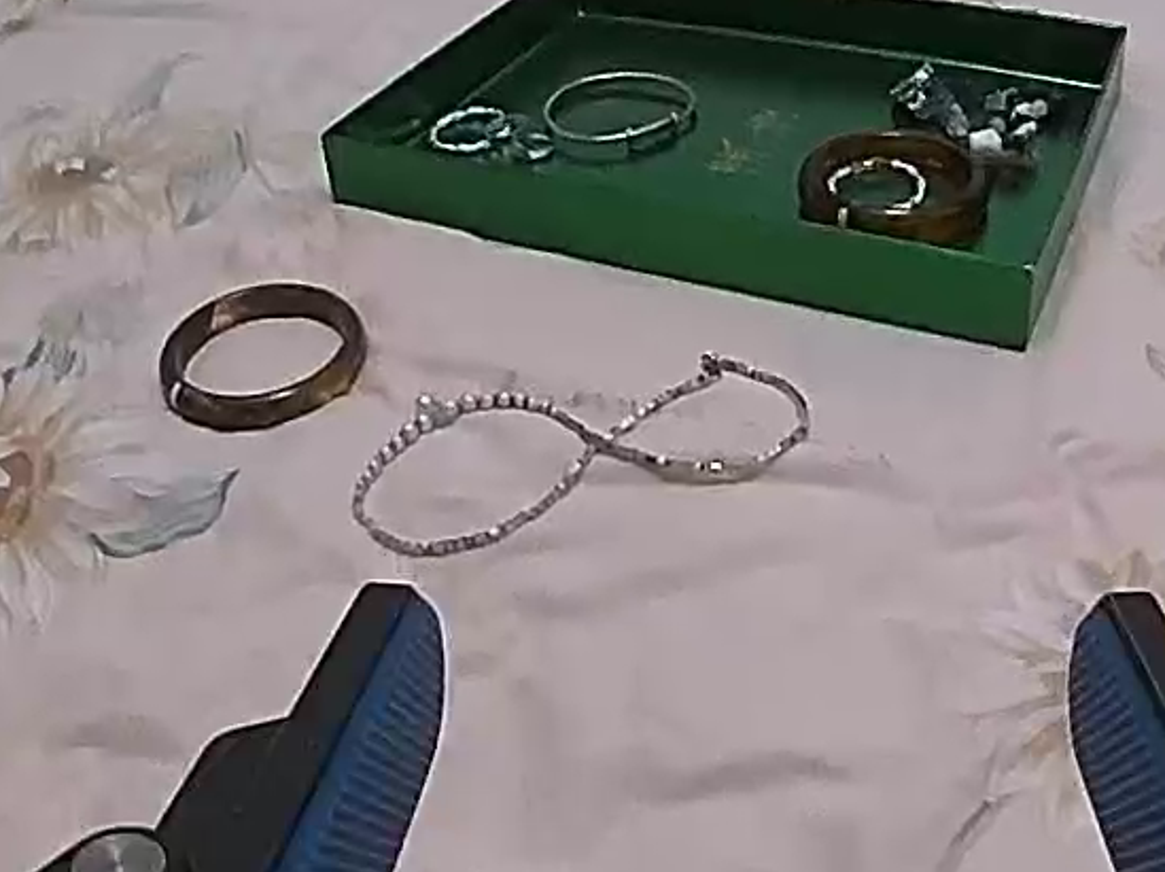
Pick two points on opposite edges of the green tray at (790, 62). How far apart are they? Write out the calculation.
True size ≈ 30.8 cm
Edge pixels: (423, 59), (1081, 190)
Apparent size = sqrt((1081 - 423)^2 + (190 - 59)^2) = 671 px
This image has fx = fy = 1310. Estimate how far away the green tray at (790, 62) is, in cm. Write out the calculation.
Depth = focal length * true size / apparent size = 1310 * 30.8 / 671 = 60.1 cm
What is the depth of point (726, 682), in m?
0.331
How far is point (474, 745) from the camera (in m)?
0.314
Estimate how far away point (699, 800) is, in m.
0.299
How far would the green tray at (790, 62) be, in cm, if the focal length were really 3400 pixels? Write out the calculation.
Depth = focal length * true size / apparent size = 3400 * 30.8 / 671 = 156.1 cm
